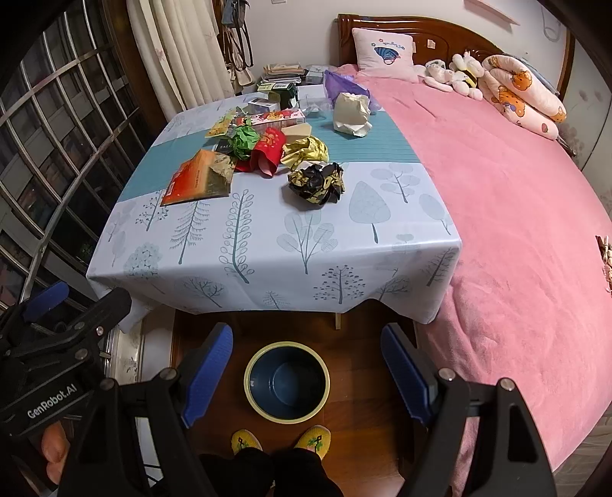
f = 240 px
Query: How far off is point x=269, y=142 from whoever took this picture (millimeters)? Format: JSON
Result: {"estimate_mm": 349}
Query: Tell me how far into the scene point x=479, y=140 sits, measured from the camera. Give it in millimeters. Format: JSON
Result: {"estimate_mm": 649}
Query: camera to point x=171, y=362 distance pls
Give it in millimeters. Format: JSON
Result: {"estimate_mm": 783}
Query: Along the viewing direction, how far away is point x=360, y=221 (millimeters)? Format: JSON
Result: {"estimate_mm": 305}
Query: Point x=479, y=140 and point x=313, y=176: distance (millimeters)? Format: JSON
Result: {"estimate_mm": 855}
